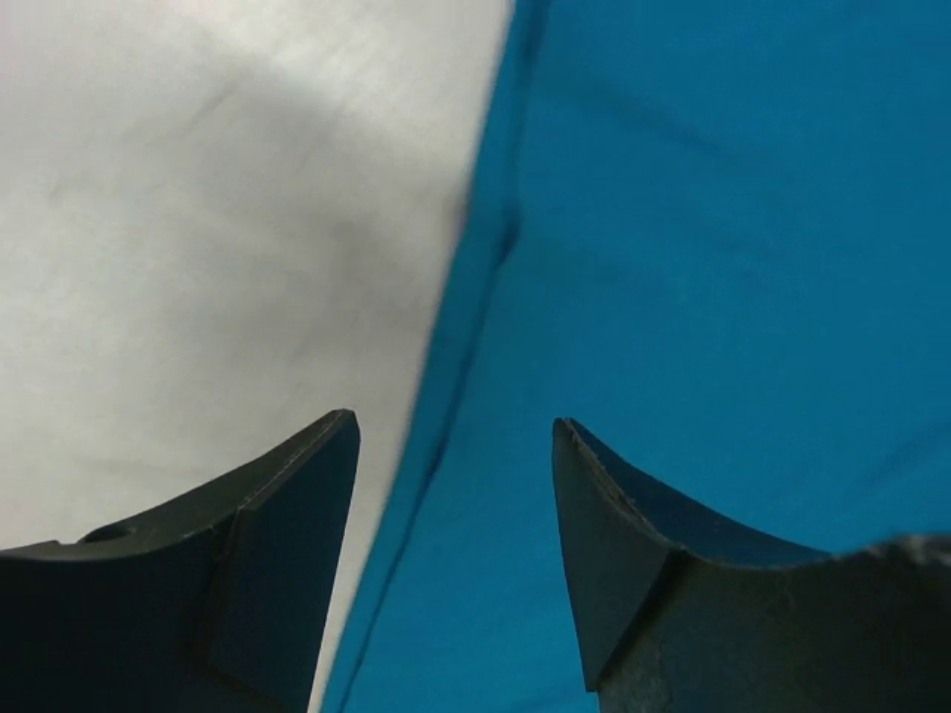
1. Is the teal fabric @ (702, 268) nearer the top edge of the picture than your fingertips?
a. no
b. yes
b
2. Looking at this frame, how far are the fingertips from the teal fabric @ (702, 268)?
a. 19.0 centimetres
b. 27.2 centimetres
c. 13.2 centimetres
c
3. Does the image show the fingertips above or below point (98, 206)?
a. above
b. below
b
